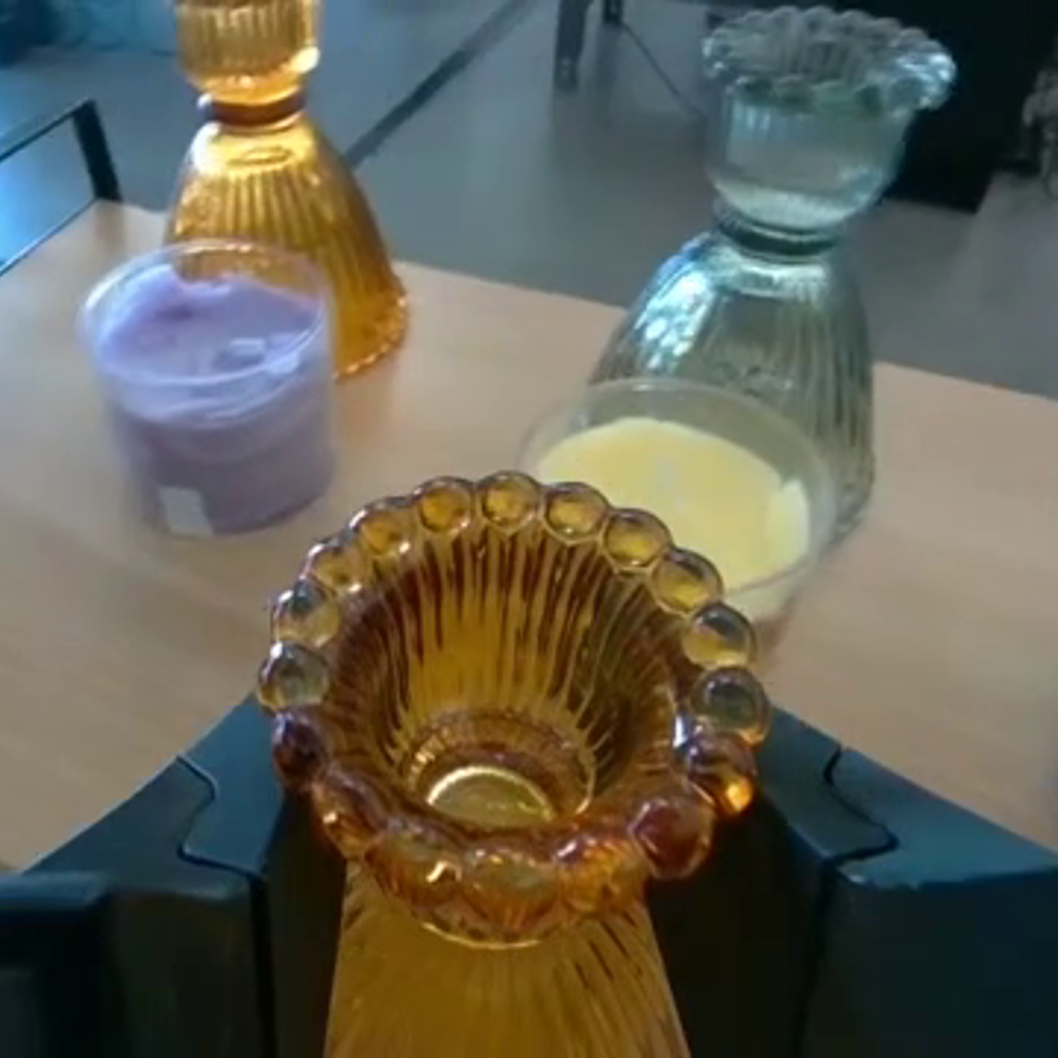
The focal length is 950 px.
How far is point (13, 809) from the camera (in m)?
0.159
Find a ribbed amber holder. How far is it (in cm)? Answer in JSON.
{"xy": [512, 695], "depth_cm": 9.6}
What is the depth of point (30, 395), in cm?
23.8
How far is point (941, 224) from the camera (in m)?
2.194
